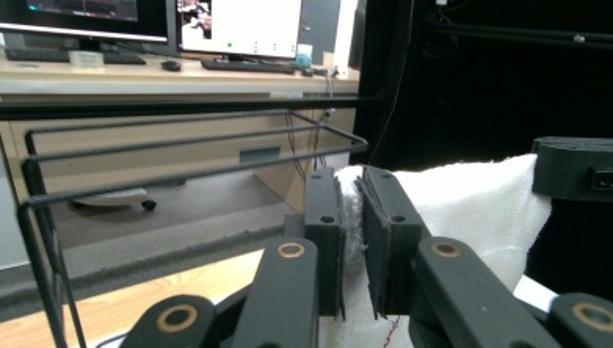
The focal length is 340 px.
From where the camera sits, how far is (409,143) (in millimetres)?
1582

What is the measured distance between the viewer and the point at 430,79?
1437mm

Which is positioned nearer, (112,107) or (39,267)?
(39,267)

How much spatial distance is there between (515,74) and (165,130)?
4.294 feet

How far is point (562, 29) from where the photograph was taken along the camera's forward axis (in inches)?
41.28

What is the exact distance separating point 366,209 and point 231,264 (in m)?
0.49

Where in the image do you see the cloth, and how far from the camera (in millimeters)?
(460, 201), 144 millimeters

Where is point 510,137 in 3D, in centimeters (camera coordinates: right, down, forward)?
(73.3, -13.3, 120.2)

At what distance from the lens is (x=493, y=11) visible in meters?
1.22

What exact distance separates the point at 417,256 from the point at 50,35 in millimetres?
1716

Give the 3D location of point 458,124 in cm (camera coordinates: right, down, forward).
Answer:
(62.2, -20.2, 137.6)

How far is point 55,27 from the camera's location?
133.6 centimetres

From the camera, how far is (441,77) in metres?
1.41

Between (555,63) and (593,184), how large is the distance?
1.20m

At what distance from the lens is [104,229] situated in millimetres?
1564

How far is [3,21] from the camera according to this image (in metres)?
1.25

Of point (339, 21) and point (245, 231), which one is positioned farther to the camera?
point (339, 21)

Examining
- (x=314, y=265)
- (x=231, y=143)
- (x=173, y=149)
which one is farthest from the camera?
(x=231, y=143)
